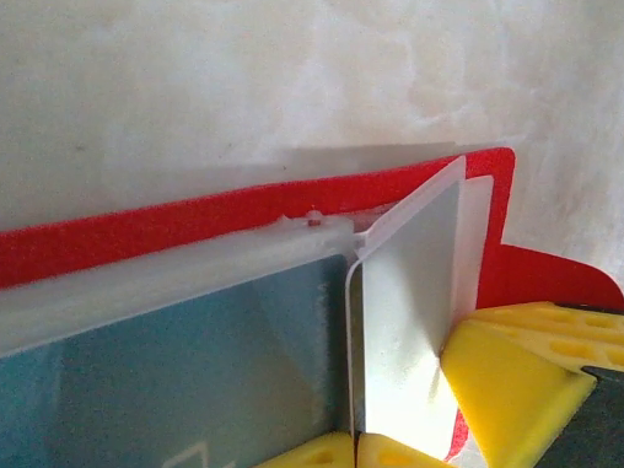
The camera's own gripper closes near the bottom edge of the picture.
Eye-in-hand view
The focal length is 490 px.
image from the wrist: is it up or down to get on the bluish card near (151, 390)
up
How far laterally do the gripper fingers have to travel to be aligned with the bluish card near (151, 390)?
2.4 centimeters left
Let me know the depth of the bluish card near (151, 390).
5.7 centimeters
